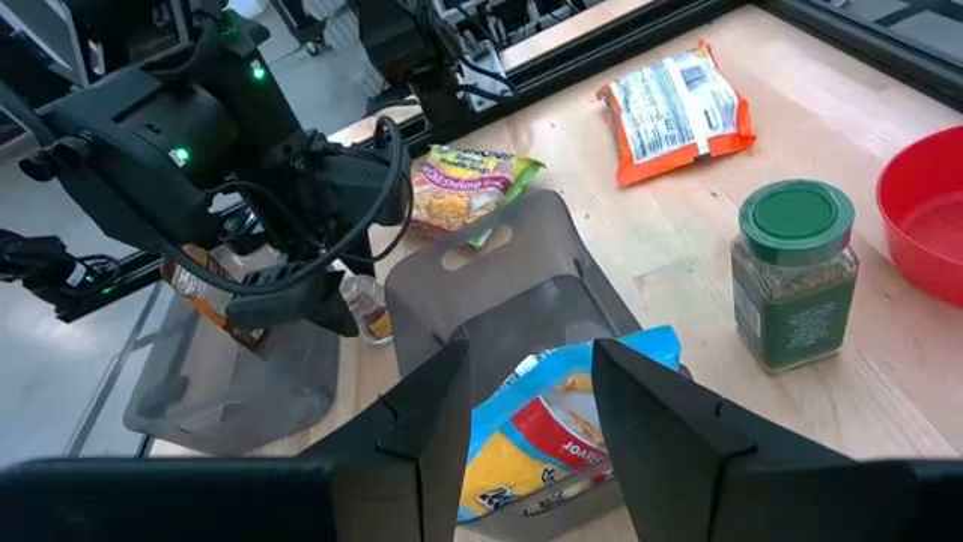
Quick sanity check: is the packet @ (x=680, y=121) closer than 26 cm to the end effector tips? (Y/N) N
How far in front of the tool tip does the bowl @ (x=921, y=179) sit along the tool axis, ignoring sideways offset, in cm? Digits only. 20.1
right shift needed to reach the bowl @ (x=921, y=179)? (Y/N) Y
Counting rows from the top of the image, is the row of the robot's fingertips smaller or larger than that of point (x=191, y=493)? smaller
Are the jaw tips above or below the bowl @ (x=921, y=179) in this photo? below
